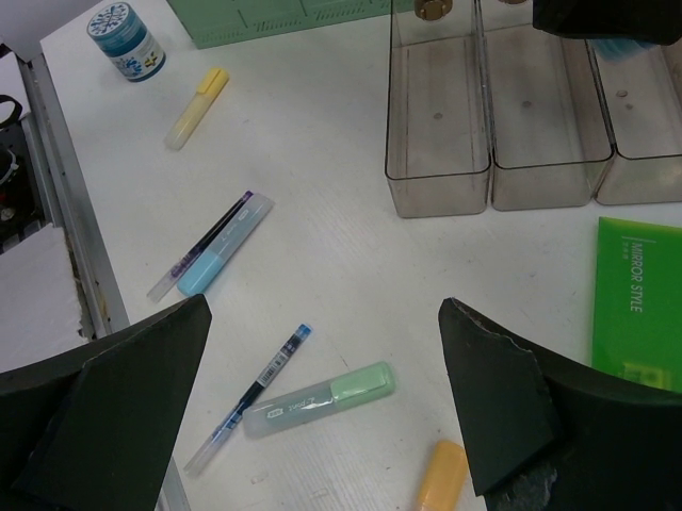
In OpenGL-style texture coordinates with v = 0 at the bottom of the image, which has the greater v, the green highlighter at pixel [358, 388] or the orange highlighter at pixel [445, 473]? the green highlighter
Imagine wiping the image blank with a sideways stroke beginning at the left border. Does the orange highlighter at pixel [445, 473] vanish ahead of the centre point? no
